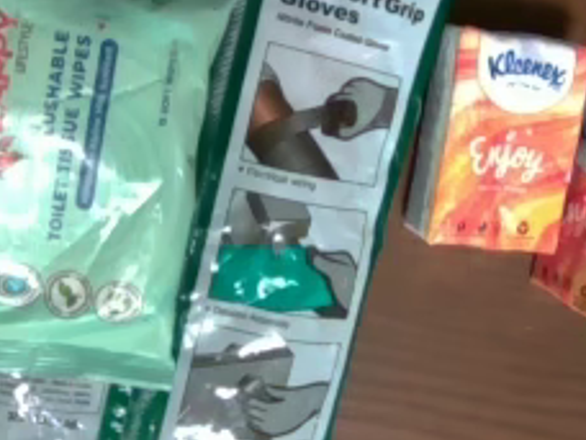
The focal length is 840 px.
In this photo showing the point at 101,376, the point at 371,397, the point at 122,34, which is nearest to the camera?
the point at 122,34

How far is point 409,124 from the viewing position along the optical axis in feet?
0.924

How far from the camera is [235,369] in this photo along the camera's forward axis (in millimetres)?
285

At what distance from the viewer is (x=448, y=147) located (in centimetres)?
27.2

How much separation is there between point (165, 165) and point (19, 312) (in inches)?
2.42

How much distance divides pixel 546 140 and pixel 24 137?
0.166m

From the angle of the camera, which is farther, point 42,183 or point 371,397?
point 371,397

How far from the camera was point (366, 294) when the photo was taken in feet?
0.961

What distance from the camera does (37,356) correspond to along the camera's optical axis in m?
0.256

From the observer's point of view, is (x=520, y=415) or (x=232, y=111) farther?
(x=520, y=415)

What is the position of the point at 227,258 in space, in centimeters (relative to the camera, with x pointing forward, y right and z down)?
(27.4, -2.1, 1.2)

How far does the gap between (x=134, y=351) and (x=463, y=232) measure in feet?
0.376

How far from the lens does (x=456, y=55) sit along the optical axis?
0.265 meters

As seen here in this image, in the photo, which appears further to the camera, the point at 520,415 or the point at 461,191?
the point at 520,415

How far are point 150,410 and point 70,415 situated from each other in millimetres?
26

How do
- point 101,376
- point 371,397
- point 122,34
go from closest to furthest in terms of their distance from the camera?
point 122,34
point 101,376
point 371,397

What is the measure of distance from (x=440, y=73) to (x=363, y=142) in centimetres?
3.4

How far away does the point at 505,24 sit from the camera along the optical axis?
0.976ft

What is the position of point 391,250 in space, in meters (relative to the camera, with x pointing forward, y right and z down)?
(0.309, 0.037, 0.011)

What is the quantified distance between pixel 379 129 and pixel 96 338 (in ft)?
0.369

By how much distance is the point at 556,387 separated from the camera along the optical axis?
343 mm

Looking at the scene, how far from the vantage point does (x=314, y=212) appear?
27.7 centimetres

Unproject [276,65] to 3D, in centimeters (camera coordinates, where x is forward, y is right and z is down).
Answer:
(26.3, -0.5, -4.9)
